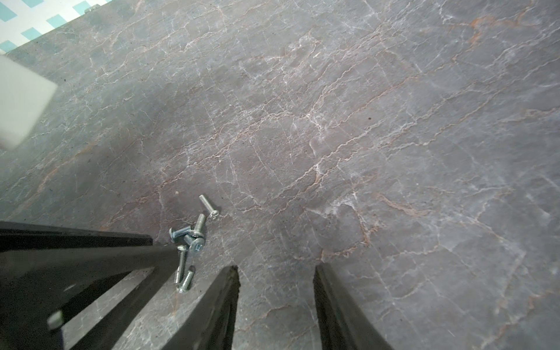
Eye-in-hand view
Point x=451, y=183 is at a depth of 126 millimetres.
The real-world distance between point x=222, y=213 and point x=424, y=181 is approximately 146 millimetres.
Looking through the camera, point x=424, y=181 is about 130 millimetres away.
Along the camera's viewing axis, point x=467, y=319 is 103 millimetres out.
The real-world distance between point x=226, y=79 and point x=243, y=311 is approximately 193 millimetres.
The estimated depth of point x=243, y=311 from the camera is 128 millimetres.
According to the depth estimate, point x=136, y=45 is 270 millimetres from the camera.
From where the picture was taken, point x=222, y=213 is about 155 millimetres away.
